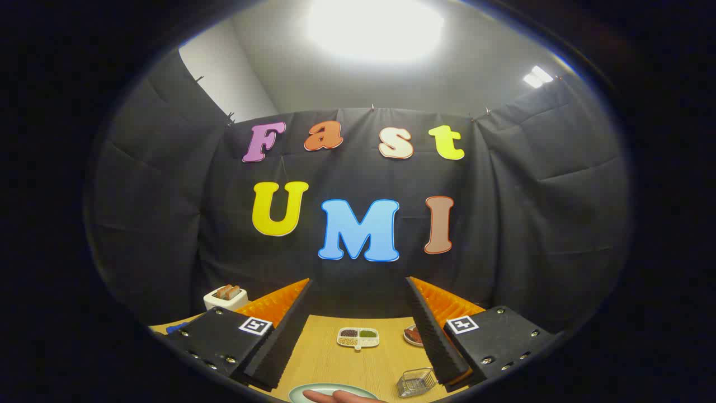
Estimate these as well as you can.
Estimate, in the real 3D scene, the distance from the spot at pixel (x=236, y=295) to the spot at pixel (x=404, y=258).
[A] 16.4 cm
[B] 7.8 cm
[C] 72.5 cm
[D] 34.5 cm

[C] 72.5 cm

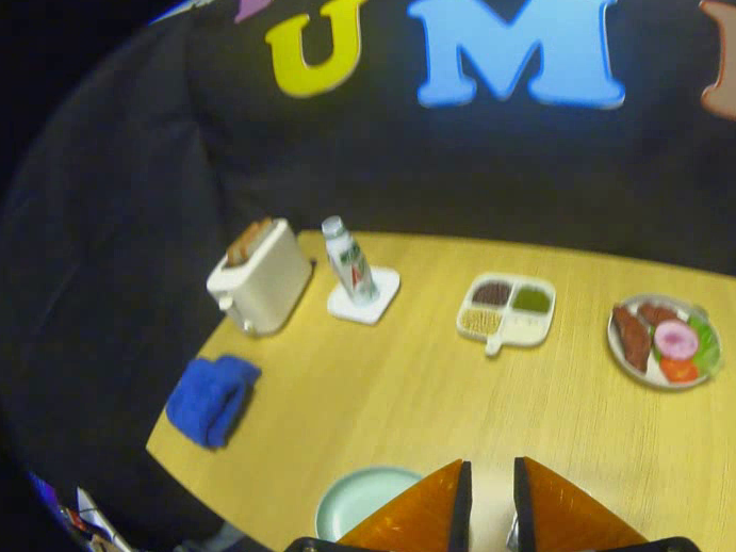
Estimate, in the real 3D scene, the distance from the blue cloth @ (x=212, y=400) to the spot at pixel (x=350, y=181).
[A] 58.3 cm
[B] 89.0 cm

[A] 58.3 cm

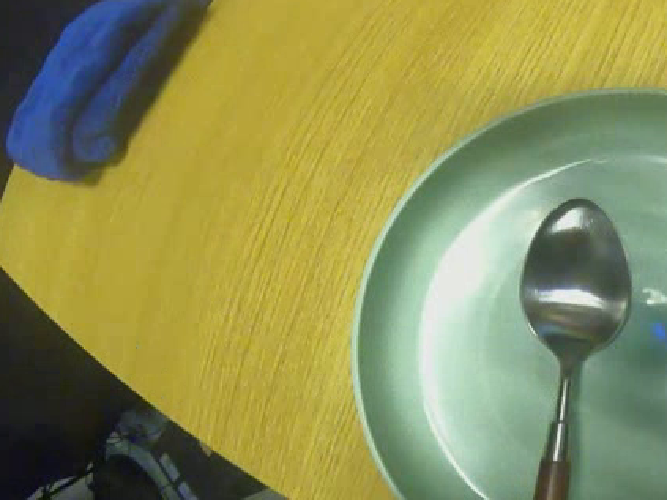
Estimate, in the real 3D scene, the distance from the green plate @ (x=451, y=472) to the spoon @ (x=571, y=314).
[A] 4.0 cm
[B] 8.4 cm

[B] 8.4 cm

